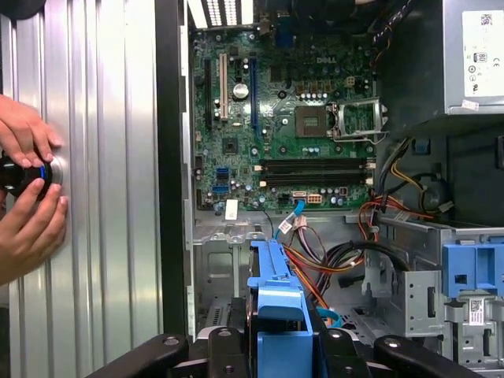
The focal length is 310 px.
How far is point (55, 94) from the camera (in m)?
0.43
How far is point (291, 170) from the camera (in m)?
0.42
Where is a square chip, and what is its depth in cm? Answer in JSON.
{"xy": [310, 117], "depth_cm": 41.9}
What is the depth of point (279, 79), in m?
0.42
